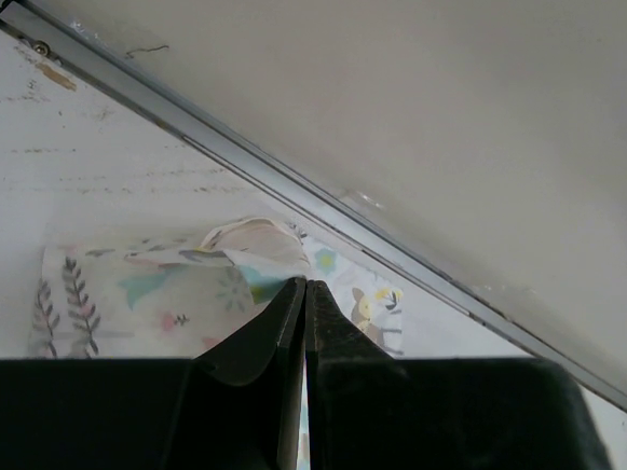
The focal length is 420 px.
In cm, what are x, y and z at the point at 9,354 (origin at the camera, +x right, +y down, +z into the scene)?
(-20.7, 8.1, 28.7)

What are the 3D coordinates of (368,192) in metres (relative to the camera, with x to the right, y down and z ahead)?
(0.058, -0.044, 0.442)

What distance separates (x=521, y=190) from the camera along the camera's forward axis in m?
0.362

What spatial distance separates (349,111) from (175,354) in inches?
9.52

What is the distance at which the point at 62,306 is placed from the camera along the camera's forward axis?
31.0 cm

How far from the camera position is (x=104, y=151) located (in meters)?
0.352

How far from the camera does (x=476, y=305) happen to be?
0.570 metres

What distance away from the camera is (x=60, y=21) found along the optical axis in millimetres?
360

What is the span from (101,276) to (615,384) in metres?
0.823

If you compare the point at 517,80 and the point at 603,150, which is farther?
the point at 603,150

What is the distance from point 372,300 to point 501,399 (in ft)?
1.455

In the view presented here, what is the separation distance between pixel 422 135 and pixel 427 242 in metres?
0.180

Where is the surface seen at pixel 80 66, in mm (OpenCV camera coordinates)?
(-199, -144, 363)

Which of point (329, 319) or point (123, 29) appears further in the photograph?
point (123, 29)

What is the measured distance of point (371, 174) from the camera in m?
0.411

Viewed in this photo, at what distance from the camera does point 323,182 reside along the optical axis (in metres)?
0.454

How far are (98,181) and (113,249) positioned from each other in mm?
57

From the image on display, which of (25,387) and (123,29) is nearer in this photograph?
(25,387)

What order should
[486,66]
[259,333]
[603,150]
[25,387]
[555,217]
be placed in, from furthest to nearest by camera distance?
[555,217] > [603,150] > [486,66] > [259,333] > [25,387]

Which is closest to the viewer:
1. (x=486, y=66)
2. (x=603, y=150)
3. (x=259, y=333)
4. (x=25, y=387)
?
(x=25, y=387)

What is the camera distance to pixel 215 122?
0.416 metres

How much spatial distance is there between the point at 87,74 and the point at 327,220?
0.854ft

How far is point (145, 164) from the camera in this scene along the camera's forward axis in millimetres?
368
